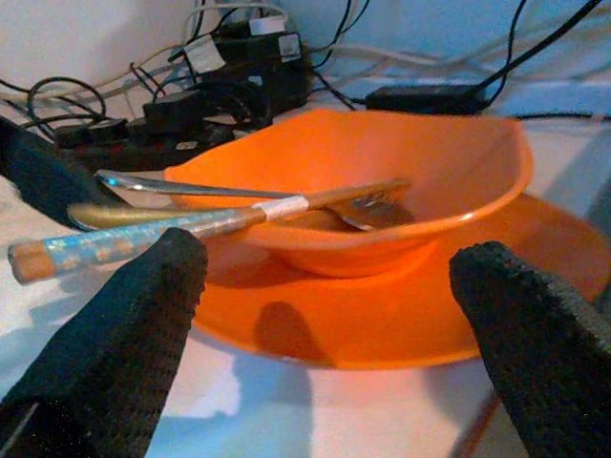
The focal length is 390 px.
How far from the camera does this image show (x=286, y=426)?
15.0 centimetres

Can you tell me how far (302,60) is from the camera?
1.888 feet

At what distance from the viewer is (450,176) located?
23.4 cm

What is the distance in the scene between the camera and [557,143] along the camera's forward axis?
35.2 cm

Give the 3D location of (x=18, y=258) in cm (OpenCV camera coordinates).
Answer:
(-7.9, 0.9, 10.6)

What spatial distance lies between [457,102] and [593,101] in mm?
126

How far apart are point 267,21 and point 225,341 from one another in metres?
0.502

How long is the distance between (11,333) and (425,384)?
231mm

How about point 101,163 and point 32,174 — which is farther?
point 101,163

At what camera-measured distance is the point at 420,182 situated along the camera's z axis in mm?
253

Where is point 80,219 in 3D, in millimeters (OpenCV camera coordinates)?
(-82, -2, 139)

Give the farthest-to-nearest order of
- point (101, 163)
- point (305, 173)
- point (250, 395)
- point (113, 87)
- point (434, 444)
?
point (113, 87) → point (101, 163) → point (305, 173) → point (250, 395) → point (434, 444)

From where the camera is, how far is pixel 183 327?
83 mm

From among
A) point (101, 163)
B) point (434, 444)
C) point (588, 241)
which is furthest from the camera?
point (101, 163)

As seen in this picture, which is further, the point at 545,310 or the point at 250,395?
the point at 250,395

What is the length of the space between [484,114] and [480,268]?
0.408 metres

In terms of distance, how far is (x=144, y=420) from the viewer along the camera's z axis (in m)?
0.067

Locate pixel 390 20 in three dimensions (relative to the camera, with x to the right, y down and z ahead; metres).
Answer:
(0.110, -0.262, 0.487)

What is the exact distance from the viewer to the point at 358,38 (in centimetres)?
53.0

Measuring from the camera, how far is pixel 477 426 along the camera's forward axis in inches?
5.47

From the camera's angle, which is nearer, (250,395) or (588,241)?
(250,395)

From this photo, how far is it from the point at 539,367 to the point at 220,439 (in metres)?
0.125
